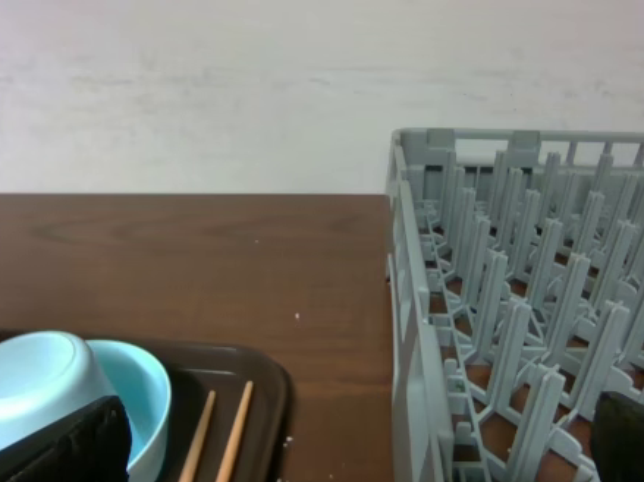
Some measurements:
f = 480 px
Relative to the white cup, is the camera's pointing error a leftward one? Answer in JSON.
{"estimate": "no"}
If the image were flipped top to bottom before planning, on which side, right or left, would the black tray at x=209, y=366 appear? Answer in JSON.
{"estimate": "left"}
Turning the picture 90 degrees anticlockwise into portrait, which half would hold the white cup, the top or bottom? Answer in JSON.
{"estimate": "bottom"}
